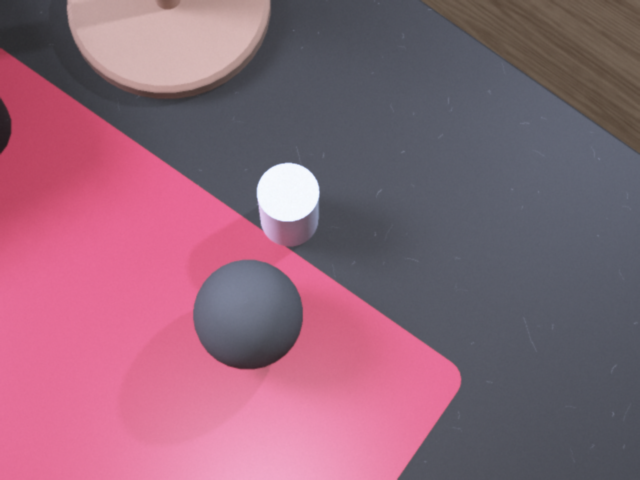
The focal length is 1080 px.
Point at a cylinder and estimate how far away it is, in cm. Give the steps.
Pixel: (288, 204)
Edges: (259, 208), (318, 201)
Size in pixels = sqrt((318 - 259)^2 + (208 - 201)^2) = 59 px
True size: about 3.1 cm
Depth = focal length * true size / size in pixels = 1080 * 3.1 / 59 = 56.7 cm
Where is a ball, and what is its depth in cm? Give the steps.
Pixel: (248, 314)
Edges: (193, 314), (302, 314)
Size in pixels = 302 - 193 = 109 px
True size: about 5.5 cm
Depth = focal length * true size / size in pixels = 1080 * 5.5 / 109 = 54.5 cm
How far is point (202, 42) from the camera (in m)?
0.62
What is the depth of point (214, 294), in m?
0.53
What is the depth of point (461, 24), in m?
1.64
